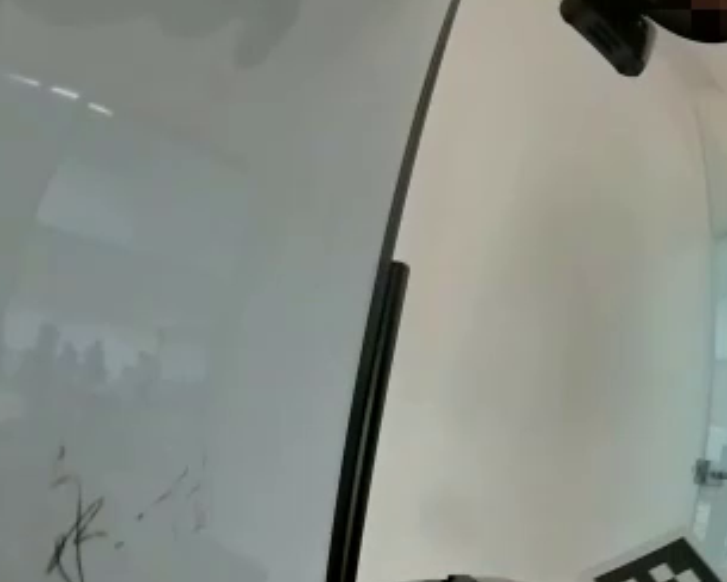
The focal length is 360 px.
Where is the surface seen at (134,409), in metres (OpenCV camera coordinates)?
(-0.068, 0.030, 0.097)

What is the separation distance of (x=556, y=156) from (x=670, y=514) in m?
1.082

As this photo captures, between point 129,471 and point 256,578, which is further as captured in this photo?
point 256,578

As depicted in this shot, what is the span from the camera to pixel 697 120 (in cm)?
124.9

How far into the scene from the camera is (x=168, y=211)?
0.362ft

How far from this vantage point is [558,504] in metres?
0.629

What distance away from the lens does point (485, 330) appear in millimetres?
734

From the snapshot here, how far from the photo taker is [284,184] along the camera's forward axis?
166 millimetres

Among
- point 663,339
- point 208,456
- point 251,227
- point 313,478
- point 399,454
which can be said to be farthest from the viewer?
point 663,339

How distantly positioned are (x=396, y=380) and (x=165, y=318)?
594 mm

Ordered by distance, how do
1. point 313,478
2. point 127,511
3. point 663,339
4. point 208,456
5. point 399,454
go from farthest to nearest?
point 663,339
point 399,454
point 313,478
point 208,456
point 127,511

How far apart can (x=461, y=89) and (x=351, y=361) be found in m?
0.925

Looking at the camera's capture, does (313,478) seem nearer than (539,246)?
Yes

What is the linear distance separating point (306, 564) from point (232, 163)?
0.694 ft

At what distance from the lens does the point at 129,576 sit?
8.0cm

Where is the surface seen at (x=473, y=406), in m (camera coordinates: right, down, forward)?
(0.220, 0.229, 0.680)

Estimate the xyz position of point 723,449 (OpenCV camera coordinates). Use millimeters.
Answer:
(1058, 396, 662)

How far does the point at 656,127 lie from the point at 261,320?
5.420 ft

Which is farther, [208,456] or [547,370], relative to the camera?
[547,370]

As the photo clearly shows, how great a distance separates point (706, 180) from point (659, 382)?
100.2 cm

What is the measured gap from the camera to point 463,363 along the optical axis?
703mm

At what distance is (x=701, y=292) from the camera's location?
3.019ft

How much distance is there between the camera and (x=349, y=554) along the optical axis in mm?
221
